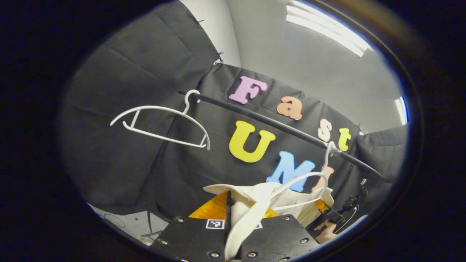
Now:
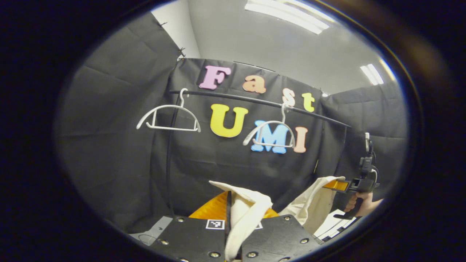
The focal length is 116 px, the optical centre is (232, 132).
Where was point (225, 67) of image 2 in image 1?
[262, 81]
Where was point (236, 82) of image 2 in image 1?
[270, 100]
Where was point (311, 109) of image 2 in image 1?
[345, 148]
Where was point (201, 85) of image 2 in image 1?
[231, 96]
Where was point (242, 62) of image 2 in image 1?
[282, 80]
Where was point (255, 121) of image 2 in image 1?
[280, 151]
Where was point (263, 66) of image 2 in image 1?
[303, 88]
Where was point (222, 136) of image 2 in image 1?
[238, 158]
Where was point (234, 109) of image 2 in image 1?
[260, 132]
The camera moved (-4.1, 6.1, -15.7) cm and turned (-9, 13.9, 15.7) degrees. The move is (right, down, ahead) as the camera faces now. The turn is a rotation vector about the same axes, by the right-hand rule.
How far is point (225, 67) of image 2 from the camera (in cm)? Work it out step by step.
Match in image 1: (262, 81)
Lens distortion: too large to triangulate
Estimated depth ≈ 115.9 cm
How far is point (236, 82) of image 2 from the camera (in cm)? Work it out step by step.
Match in image 1: (270, 100)
Lens distortion: too large to triangulate
Estimated depth ≈ 115.5 cm
